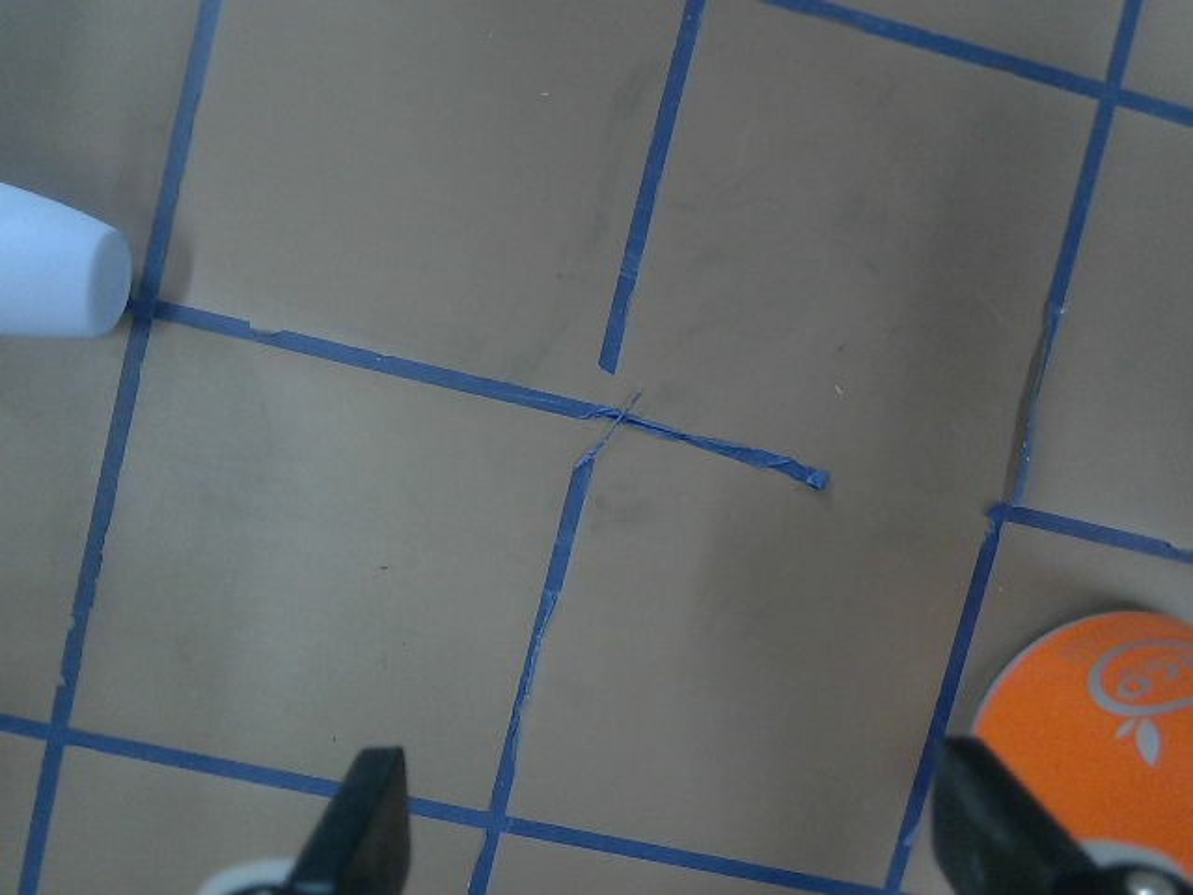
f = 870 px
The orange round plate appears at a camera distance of 41 centimeters.
